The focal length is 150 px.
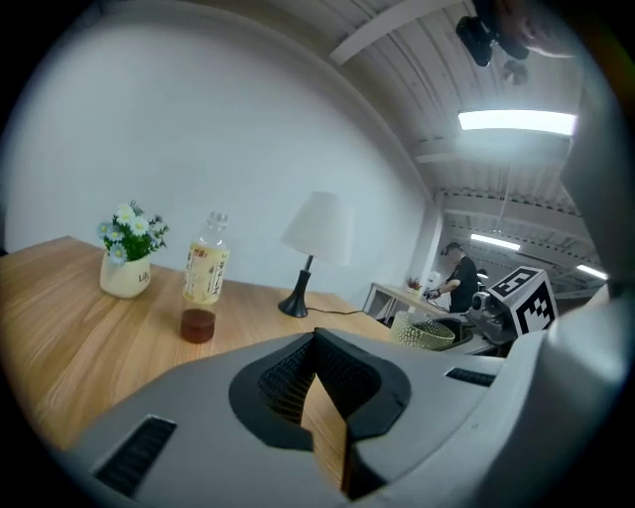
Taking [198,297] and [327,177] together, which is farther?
[327,177]

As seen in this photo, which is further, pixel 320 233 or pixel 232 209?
pixel 232 209

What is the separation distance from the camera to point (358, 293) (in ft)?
5.73

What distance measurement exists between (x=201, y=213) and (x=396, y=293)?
191.4cm

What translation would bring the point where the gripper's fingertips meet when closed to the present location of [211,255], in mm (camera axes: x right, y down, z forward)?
(-146, -48, 65)

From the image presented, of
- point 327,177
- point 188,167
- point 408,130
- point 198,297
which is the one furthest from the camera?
point 408,130

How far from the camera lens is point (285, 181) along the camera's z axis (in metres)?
1.03

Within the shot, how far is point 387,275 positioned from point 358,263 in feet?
2.37

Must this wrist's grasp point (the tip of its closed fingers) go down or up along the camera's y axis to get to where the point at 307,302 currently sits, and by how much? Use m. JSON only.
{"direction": "down", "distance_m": 0.134}

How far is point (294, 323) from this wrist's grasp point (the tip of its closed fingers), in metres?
0.30

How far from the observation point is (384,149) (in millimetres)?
1456

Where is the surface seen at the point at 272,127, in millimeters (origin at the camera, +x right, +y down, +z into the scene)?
(-317, -906, 878)

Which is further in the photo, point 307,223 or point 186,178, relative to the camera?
point 186,178

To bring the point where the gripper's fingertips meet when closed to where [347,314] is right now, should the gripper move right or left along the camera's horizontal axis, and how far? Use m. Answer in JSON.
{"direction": "right", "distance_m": 0.115}

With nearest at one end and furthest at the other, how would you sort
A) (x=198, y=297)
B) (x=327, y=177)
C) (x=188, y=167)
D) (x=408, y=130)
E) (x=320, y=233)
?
(x=198, y=297)
(x=320, y=233)
(x=188, y=167)
(x=327, y=177)
(x=408, y=130)

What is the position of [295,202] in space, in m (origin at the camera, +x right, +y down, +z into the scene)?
(-0.160, -0.376, 1.111)

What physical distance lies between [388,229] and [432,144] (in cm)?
133.4

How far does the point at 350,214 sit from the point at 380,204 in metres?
1.46

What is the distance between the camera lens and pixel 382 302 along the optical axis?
2.02 metres

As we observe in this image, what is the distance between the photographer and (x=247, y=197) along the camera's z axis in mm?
930

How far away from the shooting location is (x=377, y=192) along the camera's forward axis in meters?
1.54

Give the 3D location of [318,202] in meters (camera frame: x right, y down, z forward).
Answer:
(0.008, -0.124, 0.367)

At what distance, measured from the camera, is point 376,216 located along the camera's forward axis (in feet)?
5.26

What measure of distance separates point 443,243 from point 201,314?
15.143 ft

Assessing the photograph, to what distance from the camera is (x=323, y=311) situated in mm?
509

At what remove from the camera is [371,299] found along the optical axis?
1865mm

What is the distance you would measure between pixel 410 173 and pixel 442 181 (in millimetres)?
918
